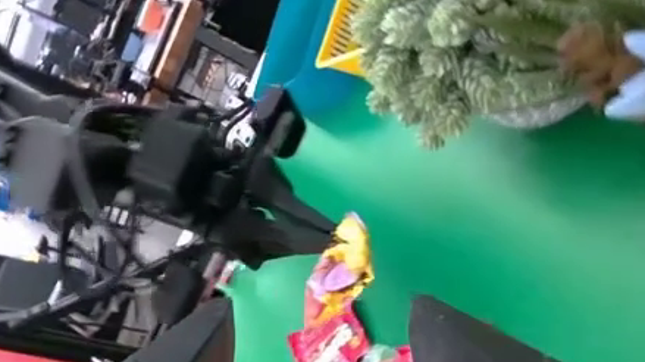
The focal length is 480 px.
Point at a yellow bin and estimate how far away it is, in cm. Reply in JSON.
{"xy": [337, 56], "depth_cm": 44.6}
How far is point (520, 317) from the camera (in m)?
0.277
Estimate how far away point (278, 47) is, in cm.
58.6
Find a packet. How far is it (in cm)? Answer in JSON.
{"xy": [341, 277], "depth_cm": 27.6}
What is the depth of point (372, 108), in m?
0.304
